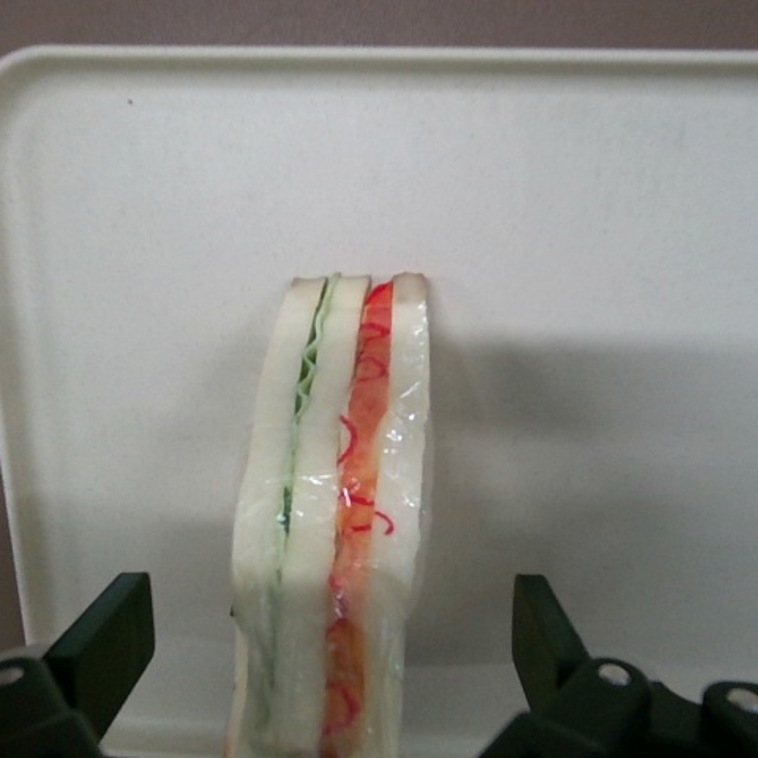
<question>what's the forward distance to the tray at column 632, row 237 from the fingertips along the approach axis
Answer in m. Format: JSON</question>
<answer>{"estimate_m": 0.052}</answer>
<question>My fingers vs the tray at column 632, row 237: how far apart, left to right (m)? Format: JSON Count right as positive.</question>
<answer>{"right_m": 0.094}</answer>
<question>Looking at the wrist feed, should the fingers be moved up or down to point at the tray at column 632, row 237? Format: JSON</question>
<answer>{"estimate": "up"}</answer>
